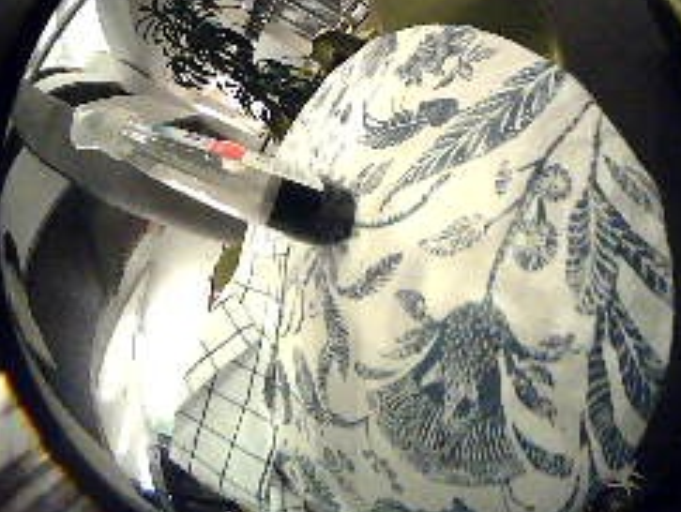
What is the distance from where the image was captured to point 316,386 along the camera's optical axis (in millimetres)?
160

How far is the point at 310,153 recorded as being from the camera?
0.295m

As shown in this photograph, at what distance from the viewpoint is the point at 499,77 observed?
0.205 feet

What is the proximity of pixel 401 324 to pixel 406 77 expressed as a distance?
18.7cm

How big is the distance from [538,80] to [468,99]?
4.1 centimetres

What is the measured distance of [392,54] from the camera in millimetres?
158

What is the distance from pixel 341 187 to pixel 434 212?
0.088m

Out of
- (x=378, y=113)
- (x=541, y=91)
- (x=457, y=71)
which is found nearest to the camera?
(x=541, y=91)

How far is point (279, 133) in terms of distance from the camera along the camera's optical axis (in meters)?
2.150

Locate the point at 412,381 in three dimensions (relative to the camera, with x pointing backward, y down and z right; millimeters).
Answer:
(-90, 60, 31)

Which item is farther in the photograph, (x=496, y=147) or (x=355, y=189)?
(x=355, y=189)

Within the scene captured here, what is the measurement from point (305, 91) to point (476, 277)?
76.85 inches

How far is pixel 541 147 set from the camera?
5.0cm

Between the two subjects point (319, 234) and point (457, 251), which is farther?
point (319, 234)

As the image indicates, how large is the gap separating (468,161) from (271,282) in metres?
0.280

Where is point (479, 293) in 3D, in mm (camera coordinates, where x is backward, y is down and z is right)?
(-70, 17, 52)

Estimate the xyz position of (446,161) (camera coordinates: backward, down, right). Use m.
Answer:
(-0.091, -0.047, 0.053)

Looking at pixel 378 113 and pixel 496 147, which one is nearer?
pixel 496 147

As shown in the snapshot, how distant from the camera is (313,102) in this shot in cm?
40.4

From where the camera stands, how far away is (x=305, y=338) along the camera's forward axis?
18.9cm

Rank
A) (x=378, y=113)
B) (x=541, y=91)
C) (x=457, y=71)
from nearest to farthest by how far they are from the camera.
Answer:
1. (x=541, y=91)
2. (x=457, y=71)
3. (x=378, y=113)

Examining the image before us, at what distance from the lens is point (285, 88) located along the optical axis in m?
1.375

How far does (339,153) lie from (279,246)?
0.157 meters
